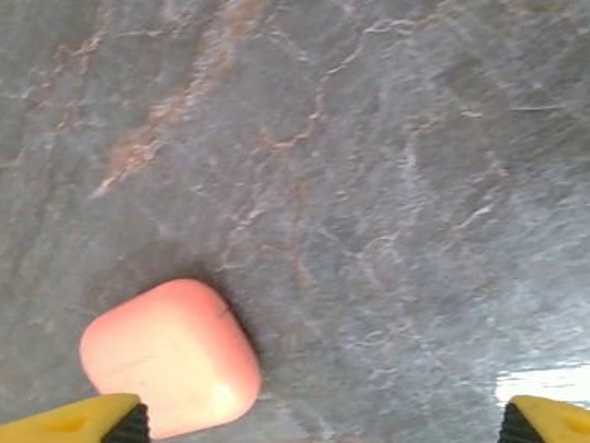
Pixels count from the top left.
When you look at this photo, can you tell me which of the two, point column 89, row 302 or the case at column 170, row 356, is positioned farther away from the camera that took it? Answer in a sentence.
Point column 89, row 302 lies farther out.

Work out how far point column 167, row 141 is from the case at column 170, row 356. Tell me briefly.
~60 millimeters

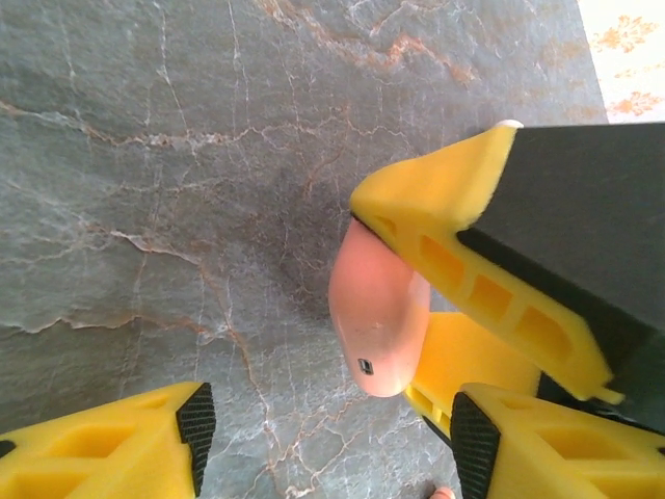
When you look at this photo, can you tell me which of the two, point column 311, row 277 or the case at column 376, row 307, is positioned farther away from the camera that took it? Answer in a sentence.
Point column 311, row 277 lies farther out.

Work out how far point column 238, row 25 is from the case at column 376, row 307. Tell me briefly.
~90 millimeters

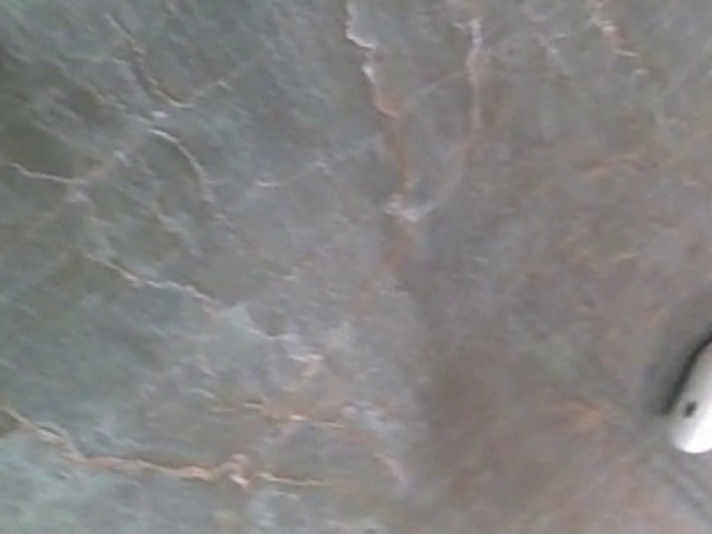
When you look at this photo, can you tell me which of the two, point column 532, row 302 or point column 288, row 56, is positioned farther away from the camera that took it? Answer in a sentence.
Point column 532, row 302 lies farther out.

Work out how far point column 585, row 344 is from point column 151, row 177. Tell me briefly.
~165 millimeters

